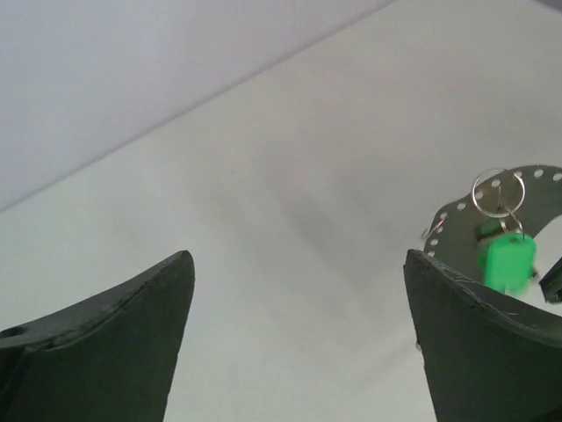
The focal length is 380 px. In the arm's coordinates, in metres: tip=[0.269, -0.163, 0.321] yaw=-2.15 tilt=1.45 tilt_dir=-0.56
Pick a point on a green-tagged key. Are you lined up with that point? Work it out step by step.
Green-tagged key: pixel (507, 257)
Spot straight below the gripper: (343, 382)
Offset right in the picture ≈ 0.101 m
Offset up in the picture ≈ 0.021 m
Picture right, in the arm's axes = (cos(yaw), sin(yaw)) = (cos(-2.15), sin(-2.15)) = (-0.547, -0.837)
Picture up, in the arm's axes = (-sin(yaw), cos(yaw)) = (0.837, -0.547)
Move = offset right * picture right + offset up * picture up = 0.101 * (-0.547, -0.837) + 0.021 * (0.837, -0.547) = (-0.038, -0.096) m
New position = tip + move = (0.269, -0.163) + (-0.038, -0.096) = (0.231, -0.259) m
Distance to move = sqrt((-0.038)^2 + (-0.096)^2) = 0.103 m
Lined up (within 0.02 m)? 0.103 >= 0.02, so no
